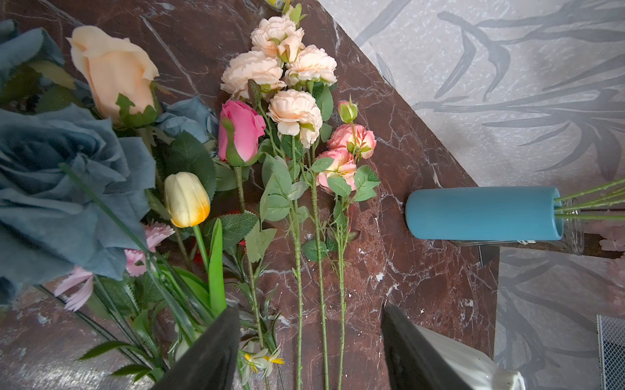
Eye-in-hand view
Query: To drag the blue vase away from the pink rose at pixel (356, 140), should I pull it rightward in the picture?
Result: Yes
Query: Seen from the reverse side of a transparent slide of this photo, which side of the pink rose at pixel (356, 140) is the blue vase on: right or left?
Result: Left
